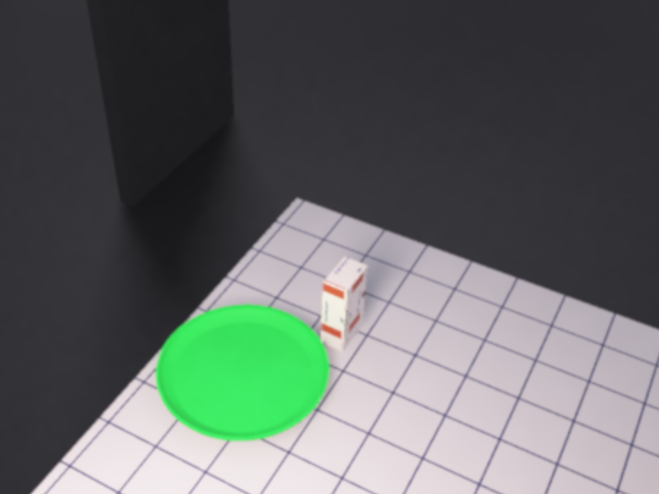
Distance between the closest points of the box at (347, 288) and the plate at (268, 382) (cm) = 0.5
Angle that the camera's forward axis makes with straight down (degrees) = 48
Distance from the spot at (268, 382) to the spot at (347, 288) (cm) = 13.4
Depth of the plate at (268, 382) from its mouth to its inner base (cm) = 1.2
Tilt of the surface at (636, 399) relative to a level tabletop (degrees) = 0
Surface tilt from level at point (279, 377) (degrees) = 0
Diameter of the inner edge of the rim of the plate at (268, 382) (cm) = 17.7
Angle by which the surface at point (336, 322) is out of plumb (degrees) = 0
